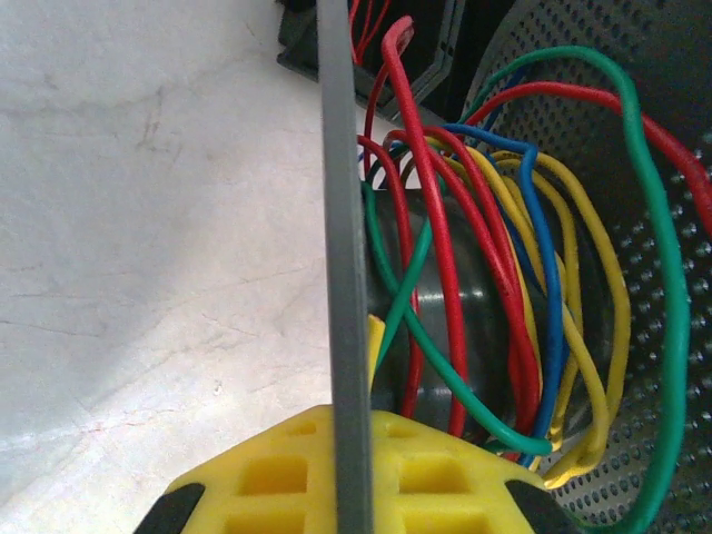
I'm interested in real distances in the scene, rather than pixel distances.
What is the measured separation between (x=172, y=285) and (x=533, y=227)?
0.269 m

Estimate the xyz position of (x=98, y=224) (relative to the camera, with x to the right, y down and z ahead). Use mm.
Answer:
(-162, -29, 280)

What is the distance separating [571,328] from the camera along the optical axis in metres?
0.113

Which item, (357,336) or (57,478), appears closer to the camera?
(357,336)

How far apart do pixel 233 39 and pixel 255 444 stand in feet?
1.059

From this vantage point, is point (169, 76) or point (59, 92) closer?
point (59, 92)

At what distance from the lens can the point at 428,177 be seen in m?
0.093

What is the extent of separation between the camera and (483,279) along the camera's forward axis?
4.91 inches

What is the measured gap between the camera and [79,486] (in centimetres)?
29.9

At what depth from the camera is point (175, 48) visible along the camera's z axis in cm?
29.4

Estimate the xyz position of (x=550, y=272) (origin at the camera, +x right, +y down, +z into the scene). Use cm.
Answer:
(5.4, 0.1, 11.6)

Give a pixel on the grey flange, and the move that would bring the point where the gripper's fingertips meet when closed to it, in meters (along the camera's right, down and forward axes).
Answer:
(343, 223), offset (-0.002, -0.041, -0.039)

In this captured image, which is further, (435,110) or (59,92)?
(435,110)

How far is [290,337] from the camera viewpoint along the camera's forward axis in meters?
0.402

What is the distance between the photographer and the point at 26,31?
24.1 centimetres

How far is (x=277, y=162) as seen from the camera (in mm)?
361

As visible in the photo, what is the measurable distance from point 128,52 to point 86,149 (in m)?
0.068

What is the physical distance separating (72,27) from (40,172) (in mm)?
88
